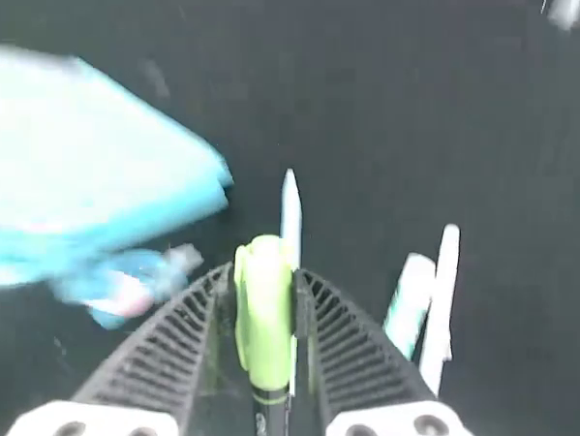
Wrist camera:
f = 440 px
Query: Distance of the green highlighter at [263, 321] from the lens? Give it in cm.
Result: 12.9
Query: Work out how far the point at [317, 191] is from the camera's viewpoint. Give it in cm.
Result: 30.9
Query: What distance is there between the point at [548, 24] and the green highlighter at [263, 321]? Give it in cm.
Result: 36.3
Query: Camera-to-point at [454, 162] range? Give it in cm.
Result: 32.5
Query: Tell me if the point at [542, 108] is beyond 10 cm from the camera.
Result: yes
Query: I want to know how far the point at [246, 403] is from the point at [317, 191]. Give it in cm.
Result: 14.7
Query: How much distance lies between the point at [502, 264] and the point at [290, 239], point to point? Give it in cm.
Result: 15.4
